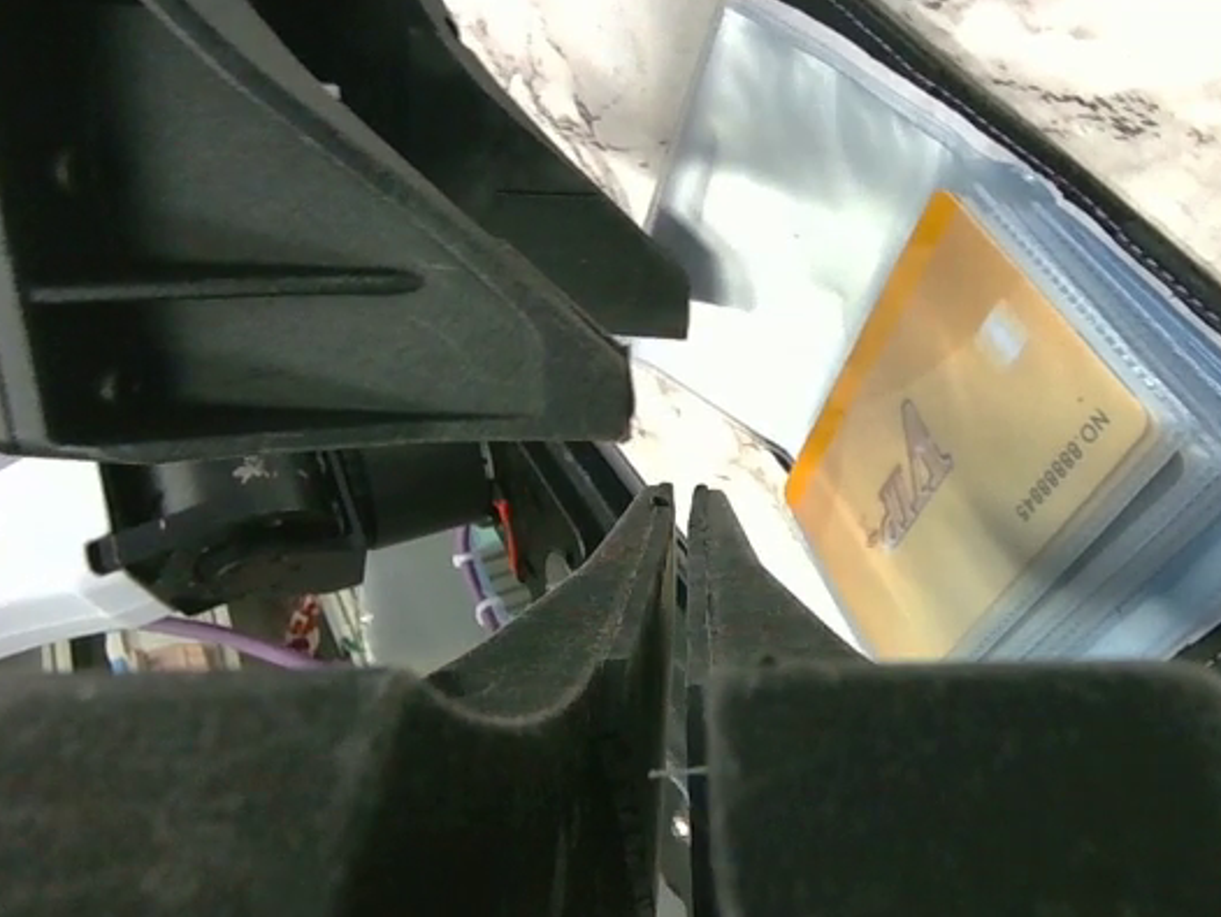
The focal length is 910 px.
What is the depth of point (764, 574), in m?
0.103
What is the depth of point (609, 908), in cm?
6.9
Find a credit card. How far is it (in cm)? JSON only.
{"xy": [973, 428], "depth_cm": 15.4}
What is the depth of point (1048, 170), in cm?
14.8
